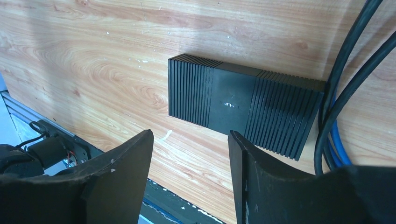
What's the horizontal offset of the black ribbed box at (x=243, y=105) from the tool tip in this view (mm)?
48 right
how far ahead of the gripper tips is the black ribbed box at (x=243, y=105) along its axis
Answer in mm. Digits only.
36
